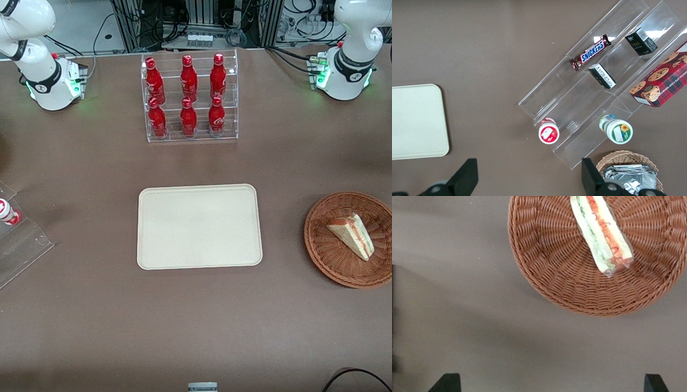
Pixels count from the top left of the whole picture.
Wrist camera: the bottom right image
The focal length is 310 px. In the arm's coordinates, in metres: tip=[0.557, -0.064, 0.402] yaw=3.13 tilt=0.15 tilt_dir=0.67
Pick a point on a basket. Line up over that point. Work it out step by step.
Basket: pixel (536, 254)
Spot straight below the gripper: (597, 249)
Gap right in the image ~ -0.104 m
Gap up in the image ~ -0.007 m
Image right, in the arm's axes = (cos(yaw), sin(yaw)) = (cos(3.13), sin(3.13)) = (-1.000, 0.012)
Image up, in the arm's axes = (-sin(yaw), cos(yaw)) = (-0.012, -1.000)
Move = gap right * image right + gap up * image up = -0.104 * (-1.000, 0.012) + (-0.007) * (-0.012, -1.000) = (0.104, 0.006) m
New position = tip + move = (0.557, -0.064) + (0.104, 0.006) = (0.661, -0.058) m
Length of the move = sqrt(0.104**2 + 0.006**2) = 0.104 m
Lined up before moving (within 0.02 m)? 0.104 >= 0.02, so no
